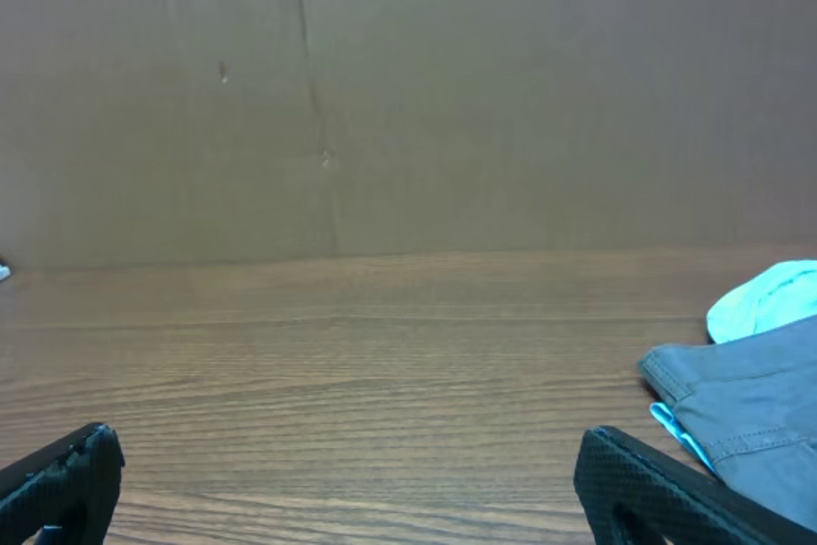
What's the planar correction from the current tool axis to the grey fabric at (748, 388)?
26.4 cm right, 13.4 cm down

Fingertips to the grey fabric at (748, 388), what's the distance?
35.2 cm

